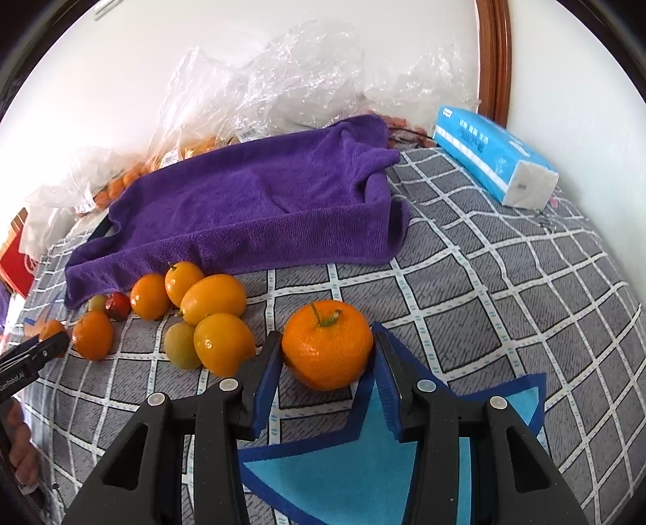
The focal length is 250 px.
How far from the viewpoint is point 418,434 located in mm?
61

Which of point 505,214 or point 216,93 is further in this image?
point 216,93

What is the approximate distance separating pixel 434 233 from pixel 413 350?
0.089 meters

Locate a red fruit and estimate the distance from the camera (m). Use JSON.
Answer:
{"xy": [118, 306], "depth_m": 0.147}

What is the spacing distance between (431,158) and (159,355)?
1.075 feet

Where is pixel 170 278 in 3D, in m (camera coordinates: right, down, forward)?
(-0.104, 0.002, 0.141)

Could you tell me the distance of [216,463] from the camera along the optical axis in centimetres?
4.3

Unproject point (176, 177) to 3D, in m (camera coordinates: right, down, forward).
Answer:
(-0.217, -0.141, 0.289)

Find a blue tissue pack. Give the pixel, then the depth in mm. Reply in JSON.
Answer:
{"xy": [497, 162], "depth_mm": 182}

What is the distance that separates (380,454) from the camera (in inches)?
3.36

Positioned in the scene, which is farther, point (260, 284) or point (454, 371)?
point (260, 284)

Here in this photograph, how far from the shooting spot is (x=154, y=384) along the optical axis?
117mm

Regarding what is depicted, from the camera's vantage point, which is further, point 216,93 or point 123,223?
point 216,93

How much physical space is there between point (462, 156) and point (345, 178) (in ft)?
0.475

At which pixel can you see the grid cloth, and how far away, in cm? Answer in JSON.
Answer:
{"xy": [505, 275], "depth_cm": 14.1}

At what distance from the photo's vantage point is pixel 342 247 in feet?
0.529

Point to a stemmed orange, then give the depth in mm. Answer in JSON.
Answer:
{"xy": [327, 349], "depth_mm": 95}

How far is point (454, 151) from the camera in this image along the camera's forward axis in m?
0.247

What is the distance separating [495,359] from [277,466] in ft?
0.388

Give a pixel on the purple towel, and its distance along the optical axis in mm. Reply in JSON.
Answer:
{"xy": [259, 206], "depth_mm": 220}

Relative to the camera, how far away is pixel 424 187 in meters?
0.228

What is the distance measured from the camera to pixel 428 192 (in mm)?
222
